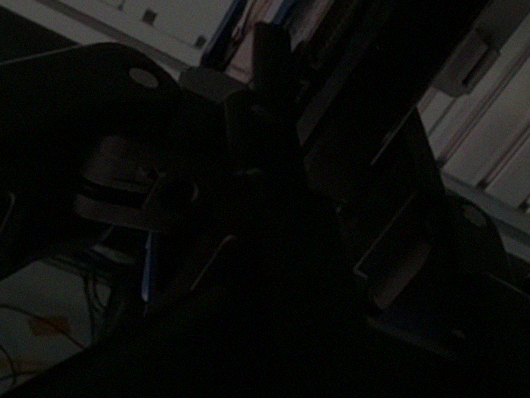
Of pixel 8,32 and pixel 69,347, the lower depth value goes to pixel 8,32.
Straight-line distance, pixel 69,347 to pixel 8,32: 0.680 m.
